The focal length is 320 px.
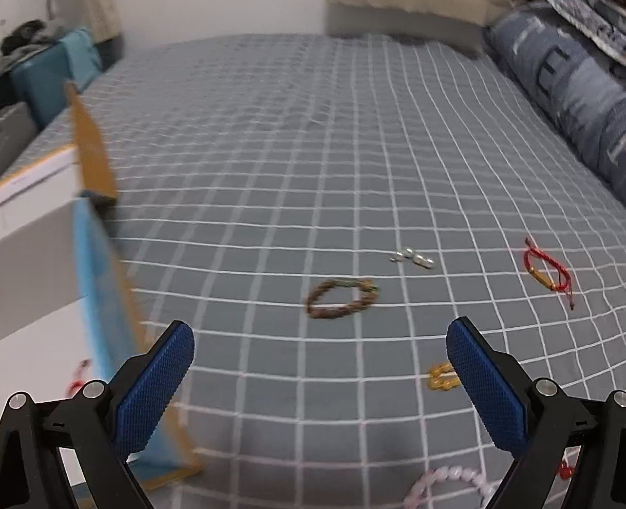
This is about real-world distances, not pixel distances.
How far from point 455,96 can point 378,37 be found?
0.398 metres

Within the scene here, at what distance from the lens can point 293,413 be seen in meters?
0.234

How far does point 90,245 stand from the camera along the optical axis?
0.203 meters

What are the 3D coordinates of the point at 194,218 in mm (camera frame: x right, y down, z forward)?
(-153, -45, 387)

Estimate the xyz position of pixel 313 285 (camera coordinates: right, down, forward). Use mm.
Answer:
(0, 31, 317)

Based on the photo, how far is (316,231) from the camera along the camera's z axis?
0.371 metres

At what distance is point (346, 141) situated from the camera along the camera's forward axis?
1.732 feet

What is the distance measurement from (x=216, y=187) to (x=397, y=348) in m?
0.326

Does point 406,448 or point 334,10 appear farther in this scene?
point 334,10

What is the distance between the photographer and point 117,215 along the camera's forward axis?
15.50 inches

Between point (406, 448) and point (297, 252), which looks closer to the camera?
point (406, 448)

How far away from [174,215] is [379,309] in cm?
28.6

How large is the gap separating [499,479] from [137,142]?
76.7 cm

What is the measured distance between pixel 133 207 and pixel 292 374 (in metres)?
0.333

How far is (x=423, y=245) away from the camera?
1.162 feet

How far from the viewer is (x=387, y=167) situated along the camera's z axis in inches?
18.51

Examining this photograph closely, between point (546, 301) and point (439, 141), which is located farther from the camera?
point (439, 141)

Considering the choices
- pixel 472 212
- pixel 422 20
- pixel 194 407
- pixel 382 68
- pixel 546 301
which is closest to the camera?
pixel 194 407

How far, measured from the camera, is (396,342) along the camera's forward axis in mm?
272

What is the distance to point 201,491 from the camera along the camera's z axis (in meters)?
0.187

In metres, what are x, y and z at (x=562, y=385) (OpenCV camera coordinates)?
(0.249, 0.138, 0.223)

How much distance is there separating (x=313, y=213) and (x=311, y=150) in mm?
165

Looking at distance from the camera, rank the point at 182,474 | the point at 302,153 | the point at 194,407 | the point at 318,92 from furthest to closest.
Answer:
the point at 318,92 → the point at 302,153 → the point at 194,407 → the point at 182,474
